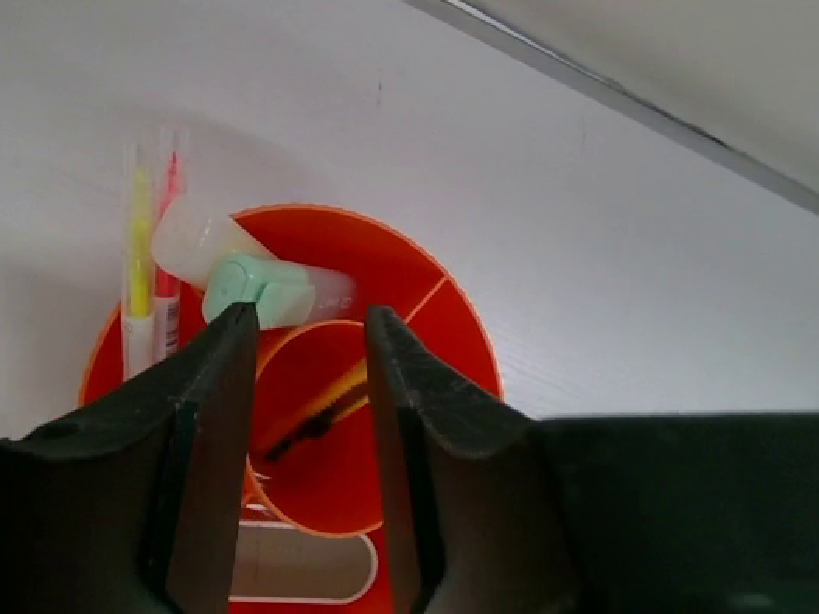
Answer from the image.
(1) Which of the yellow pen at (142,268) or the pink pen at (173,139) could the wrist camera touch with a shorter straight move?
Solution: The yellow pen.
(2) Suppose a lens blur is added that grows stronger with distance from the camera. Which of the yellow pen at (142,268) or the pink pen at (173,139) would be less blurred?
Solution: The yellow pen.
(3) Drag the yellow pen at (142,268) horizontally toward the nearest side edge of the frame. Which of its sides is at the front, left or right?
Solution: Left.
